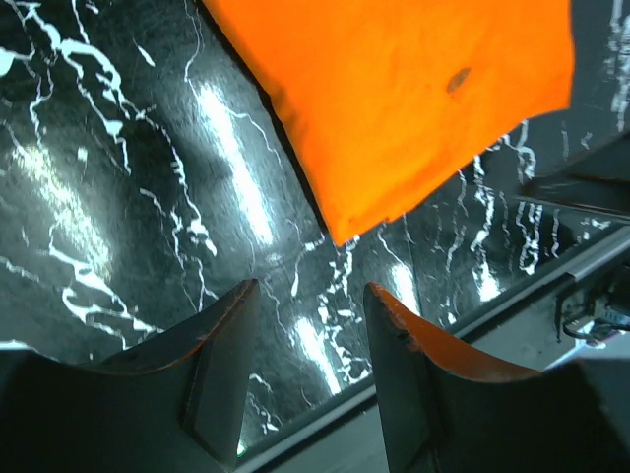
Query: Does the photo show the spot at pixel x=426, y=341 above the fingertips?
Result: No.
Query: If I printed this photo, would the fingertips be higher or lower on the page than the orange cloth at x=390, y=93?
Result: The fingertips are lower in the photo.
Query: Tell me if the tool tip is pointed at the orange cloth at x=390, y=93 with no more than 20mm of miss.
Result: No
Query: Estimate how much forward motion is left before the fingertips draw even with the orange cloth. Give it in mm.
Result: 126mm from the fingertips.
